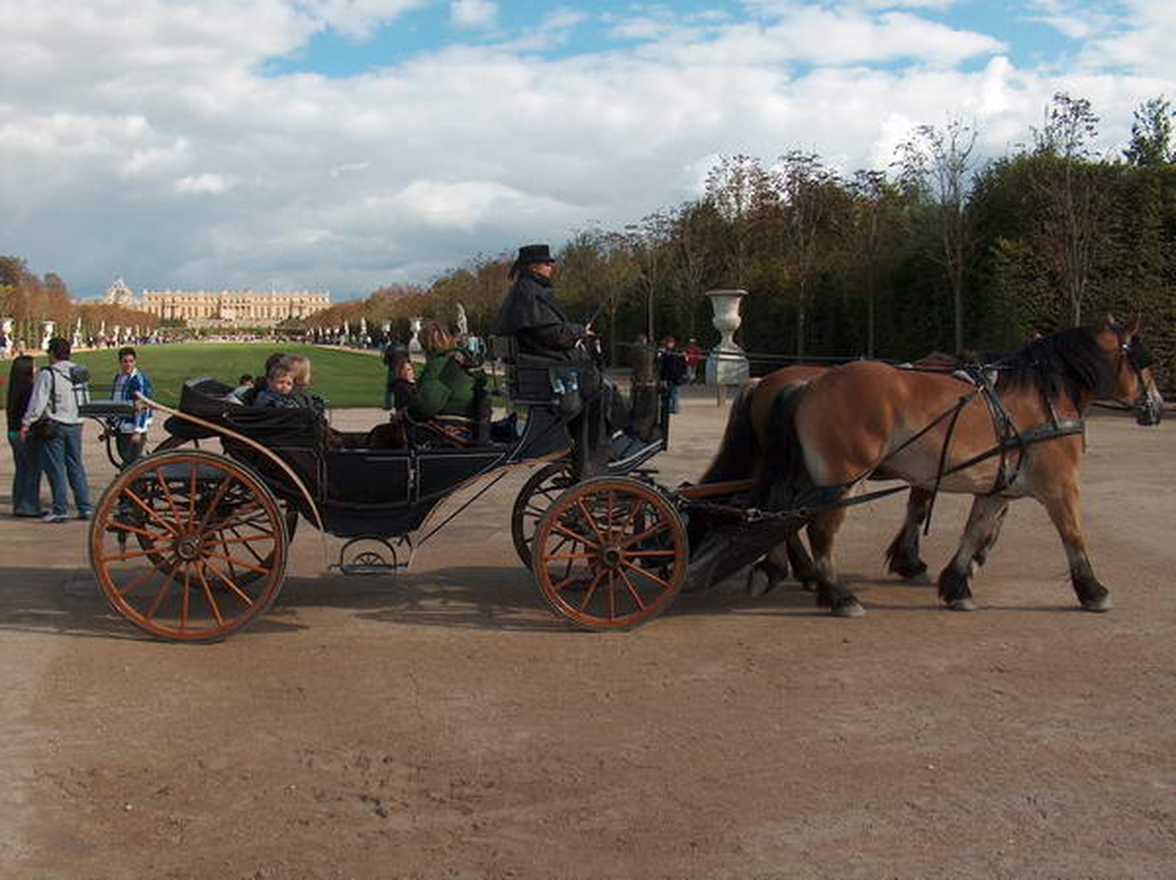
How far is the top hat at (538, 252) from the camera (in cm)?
793.3
